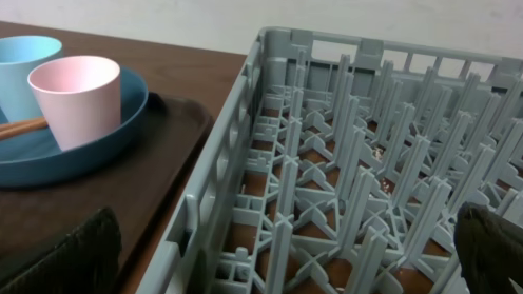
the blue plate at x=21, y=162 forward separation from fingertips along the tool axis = 15.3 centimetres
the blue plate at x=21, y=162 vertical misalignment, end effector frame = Down 7.8 centimetres
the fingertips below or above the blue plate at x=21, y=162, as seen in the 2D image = Below
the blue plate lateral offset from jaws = Left 20.5 centimetres
